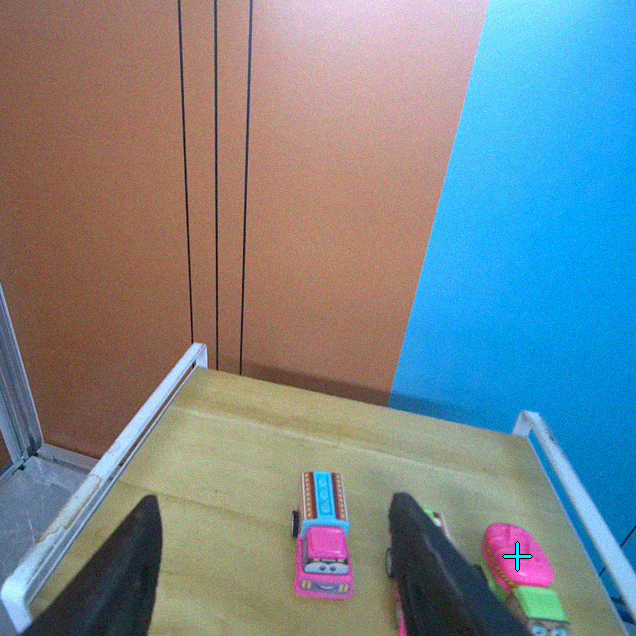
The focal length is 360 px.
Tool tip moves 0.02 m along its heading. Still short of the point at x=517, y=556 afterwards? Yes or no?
yes
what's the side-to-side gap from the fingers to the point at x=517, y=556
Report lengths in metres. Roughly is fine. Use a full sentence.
The side-to-side move that centers the gripper on the point at x=517, y=556 is 0.12 m right.
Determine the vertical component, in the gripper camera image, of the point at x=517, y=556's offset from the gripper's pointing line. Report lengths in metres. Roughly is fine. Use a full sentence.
In the end effector frame, the vertical misalignment between the approach axis and the point at x=517, y=556 is 0.09 m down.
